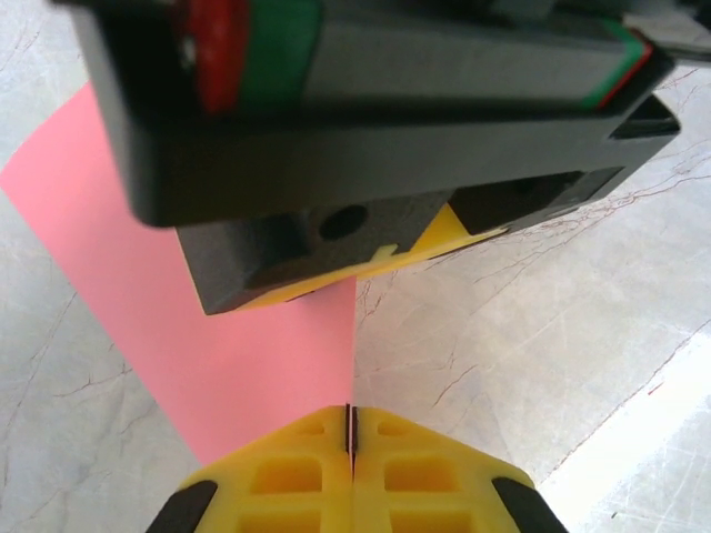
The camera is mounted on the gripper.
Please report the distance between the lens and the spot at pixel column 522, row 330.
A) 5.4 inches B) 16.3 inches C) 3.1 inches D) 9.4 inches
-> A
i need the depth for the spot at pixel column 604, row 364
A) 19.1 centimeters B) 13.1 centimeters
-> B
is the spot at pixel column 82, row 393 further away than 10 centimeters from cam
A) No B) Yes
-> B
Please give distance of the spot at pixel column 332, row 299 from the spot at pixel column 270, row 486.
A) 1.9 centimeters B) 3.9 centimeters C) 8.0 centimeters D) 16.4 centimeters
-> C
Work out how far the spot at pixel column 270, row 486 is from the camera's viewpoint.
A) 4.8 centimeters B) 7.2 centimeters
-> B
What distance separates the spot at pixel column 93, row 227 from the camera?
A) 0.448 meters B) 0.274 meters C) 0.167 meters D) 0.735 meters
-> C
